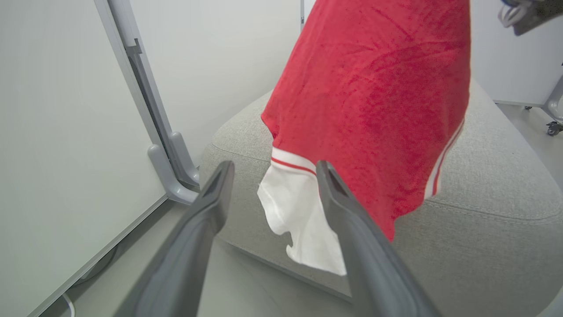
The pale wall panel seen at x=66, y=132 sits 0.41 meters from the camera.
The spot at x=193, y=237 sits 0.07 meters from the camera.
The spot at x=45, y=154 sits 0.39 meters from the camera.
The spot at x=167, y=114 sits 0.62 meters from the camera.
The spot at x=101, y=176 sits 0.49 meters from the camera.
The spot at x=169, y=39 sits 0.58 meters from the camera.
